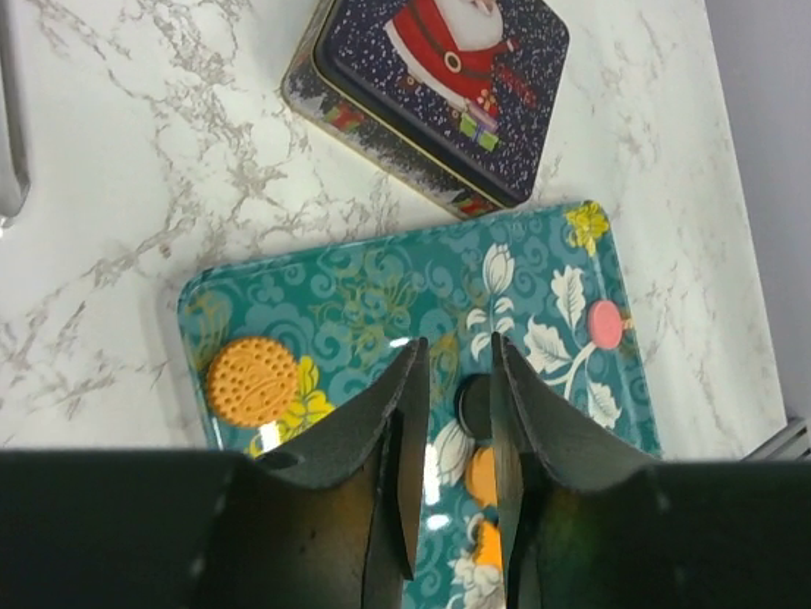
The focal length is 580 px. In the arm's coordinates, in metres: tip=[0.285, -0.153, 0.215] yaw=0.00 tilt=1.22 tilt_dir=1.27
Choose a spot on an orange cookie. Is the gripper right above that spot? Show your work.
Orange cookie: at (254, 373)
Where the gripper would land: (225, 383)
Gap right in the image ≈ 0.014 m
Gap up in the image ≈ 0.005 m
Image right, in the arm's axes = (cos(yaw), sin(yaw)) = (cos(0.00), sin(0.00)) = (1.000, 0.000)
Image up, in the arm's axes = (-sin(yaw), cos(yaw)) = (0.000, 1.000)
Move = gap right × image right + gap up × image up = 0.014 × (1.000, 0.000) + 0.005 × (0.000, 1.000) = (0.014, 0.005) m
Target = tip + move = (0.285, -0.153) + (0.014, 0.005) = (0.299, -0.148) m
Distance to move = √(0.014² + 0.005²) = 0.015 m
Lined up (within 0.02 m)? 0.015 < 0.02, so yes
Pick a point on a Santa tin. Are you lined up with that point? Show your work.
Santa tin: at (430, 57)
Where the gripper would land: (225, 383)
Gap right in the image ≈ 0.086 m
Gap up in the image ≈ 0.196 m
Image right, in the arm's axes = (cos(yaw), sin(yaw)) = (cos(0.00), sin(0.00)) = (1.000, 0.000)
Image up, in the arm's axes = (-sin(yaw), cos(yaw)) = (0.000, 1.000)
Move = gap right × image right + gap up × image up = 0.086 × (1.000, 0.000) + 0.196 × (0.000, 1.000) = (0.086, 0.196) m
Target = tip + move = (0.285, -0.153) + (0.086, 0.196) = (0.371, 0.043) m
Distance to move = √(0.086² + 0.196²) = 0.214 m
Lined up (within 0.02 m)? 0.214 ≥ 0.02, so no
